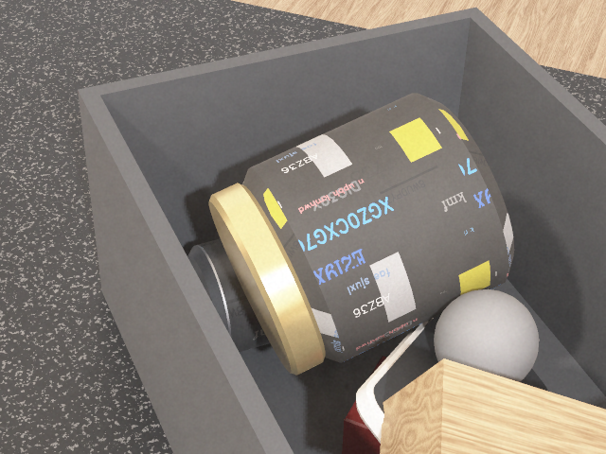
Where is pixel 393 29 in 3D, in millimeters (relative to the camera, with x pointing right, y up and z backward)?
(43, 94, -561)

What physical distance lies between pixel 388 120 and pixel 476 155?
1.47 inches

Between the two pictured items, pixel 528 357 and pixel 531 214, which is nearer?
pixel 528 357

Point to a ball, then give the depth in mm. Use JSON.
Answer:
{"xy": [488, 334], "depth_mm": 435}

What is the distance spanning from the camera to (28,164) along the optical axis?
0.673 m

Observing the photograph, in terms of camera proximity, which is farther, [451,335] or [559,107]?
[559,107]

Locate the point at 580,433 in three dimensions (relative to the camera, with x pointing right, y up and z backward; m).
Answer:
(0.091, -0.068, -0.387)

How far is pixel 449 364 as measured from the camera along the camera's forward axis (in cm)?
37.6

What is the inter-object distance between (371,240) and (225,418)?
8.5 cm

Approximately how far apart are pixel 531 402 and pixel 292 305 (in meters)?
0.097

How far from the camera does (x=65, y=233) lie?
0.627m

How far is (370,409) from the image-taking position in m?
0.404

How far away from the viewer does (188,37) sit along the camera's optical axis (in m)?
0.784

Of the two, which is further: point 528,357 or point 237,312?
point 237,312

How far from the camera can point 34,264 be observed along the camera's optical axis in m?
0.607

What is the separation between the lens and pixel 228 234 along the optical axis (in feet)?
1.477

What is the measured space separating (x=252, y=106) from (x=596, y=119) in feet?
0.511

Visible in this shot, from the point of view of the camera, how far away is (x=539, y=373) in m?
0.551
